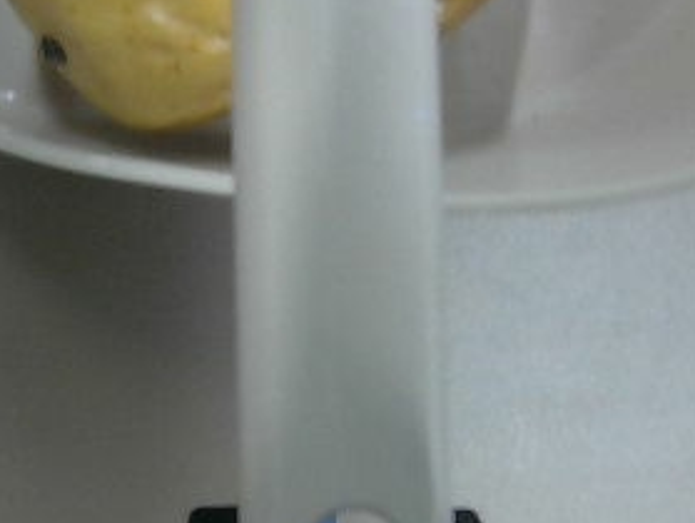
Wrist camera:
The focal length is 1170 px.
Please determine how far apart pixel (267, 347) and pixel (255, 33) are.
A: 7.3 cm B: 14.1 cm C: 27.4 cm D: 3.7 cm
D
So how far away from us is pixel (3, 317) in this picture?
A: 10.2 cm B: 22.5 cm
B
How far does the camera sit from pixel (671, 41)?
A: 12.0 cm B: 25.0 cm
B
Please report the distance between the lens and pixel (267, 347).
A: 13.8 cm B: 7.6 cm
A
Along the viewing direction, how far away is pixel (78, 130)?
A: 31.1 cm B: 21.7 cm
B
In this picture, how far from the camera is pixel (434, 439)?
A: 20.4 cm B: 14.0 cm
B
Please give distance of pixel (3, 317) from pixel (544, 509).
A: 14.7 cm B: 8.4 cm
A
